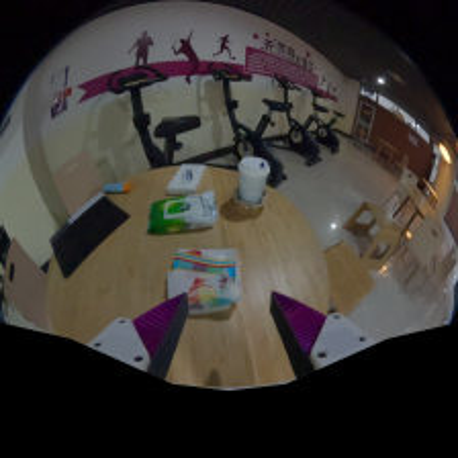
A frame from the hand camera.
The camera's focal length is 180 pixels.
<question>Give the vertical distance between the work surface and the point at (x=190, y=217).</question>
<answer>Its height is 0.040 meters.</answer>
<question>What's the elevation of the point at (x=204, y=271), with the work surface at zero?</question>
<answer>Its height is 0.040 meters.</answer>
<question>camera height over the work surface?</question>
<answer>The camera is at 0.376 meters.</answer>
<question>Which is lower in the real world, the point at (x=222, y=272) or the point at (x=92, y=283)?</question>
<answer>The point at (x=92, y=283) is lower.</answer>
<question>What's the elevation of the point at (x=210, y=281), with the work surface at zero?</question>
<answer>It's 0.046 meters up.</answer>
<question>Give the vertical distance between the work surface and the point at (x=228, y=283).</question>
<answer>It's 0.048 meters up.</answer>
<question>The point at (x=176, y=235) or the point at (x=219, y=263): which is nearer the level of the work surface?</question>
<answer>It's the point at (x=176, y=235).</answer>
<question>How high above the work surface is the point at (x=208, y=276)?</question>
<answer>It's 0.042 meters up.</answer>
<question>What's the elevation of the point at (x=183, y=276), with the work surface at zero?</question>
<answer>Its height is 0.040 meters.</answer>
